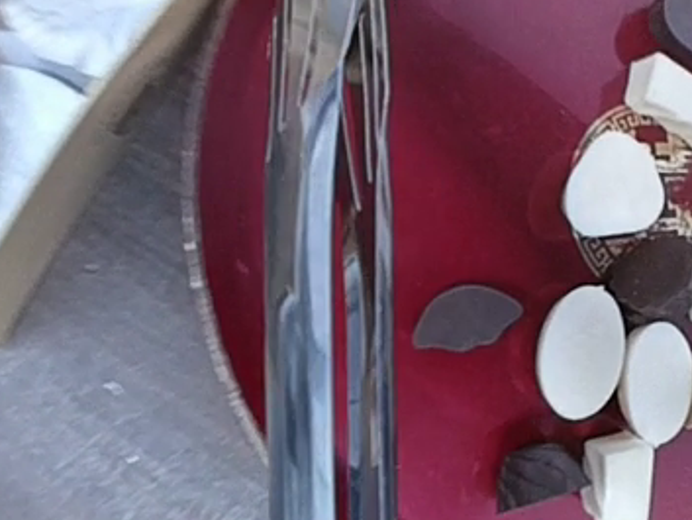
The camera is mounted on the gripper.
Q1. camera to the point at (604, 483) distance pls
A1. Roughly 0.183 m

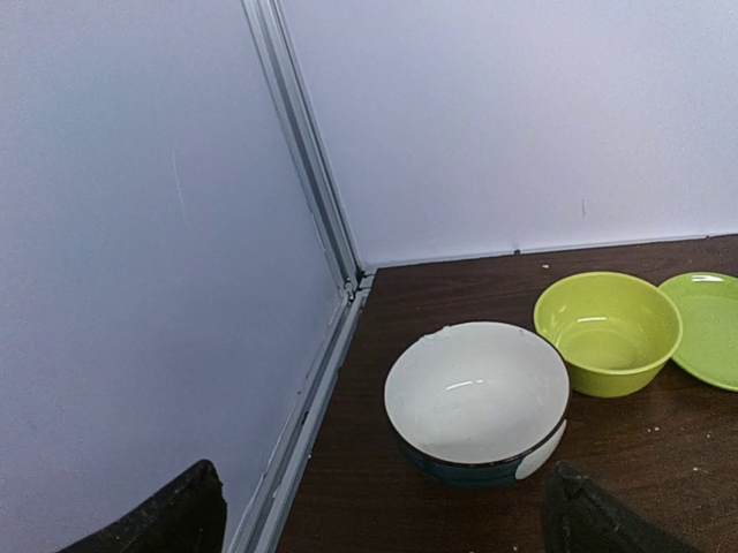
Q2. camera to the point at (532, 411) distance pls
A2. Roughly 0.224 m

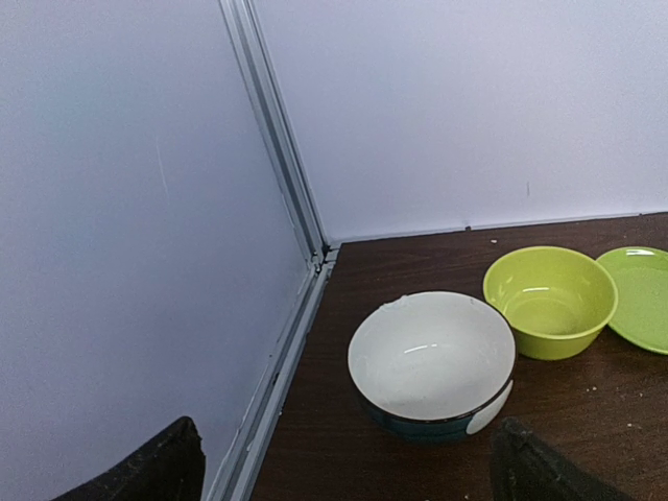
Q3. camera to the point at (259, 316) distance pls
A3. Roughly 0.382 m

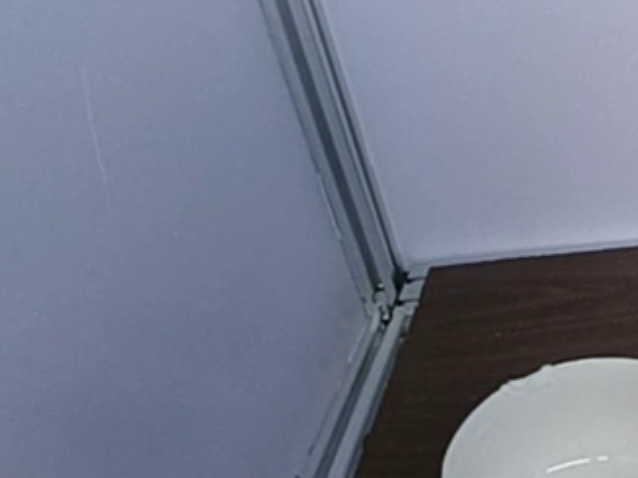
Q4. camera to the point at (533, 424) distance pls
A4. Roughly 0.246 m

